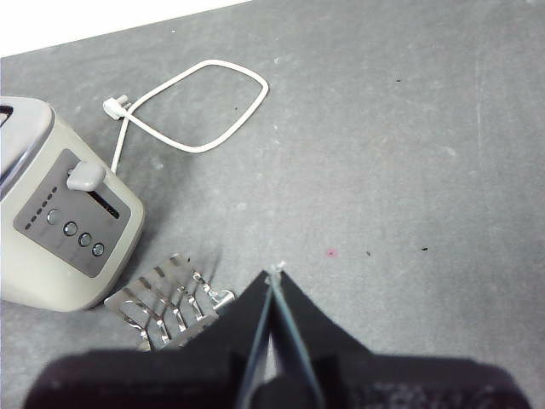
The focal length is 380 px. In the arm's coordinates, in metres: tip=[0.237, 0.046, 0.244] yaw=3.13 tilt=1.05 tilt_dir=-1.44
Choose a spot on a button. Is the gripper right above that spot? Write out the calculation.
Button: pixel (71, 227)
Spot straight below the gripper: (347, 406)
Offset right in the image ≈ -0.223 m
Offset up in the image ≈ 0.134 m
Image right, in the arm's axes = (cos(yaw), sin(yaw)) = (cos(3.13), sin(3.13)) = (-1.000, 0.012)
Image up, in the arm's axes = (-sin(yaw), cos(yaw)) = (-0.012, -1.000)
Move = offset right · image right + offset up · image up = -0.223 · (-1.000, 0.012) + 0.134 · (-0.012, -1.000) = (0.221, -0.137) m
Target = tip + move = (0.237, 0.046) + (0.221, -0.137) = (0.458, -0.091) m
Length of the move = √(0.221² + (-0.137)²) = 0.260 m
Lined up (within 0.02 m)? 0.260 ≥ 0.02, so no
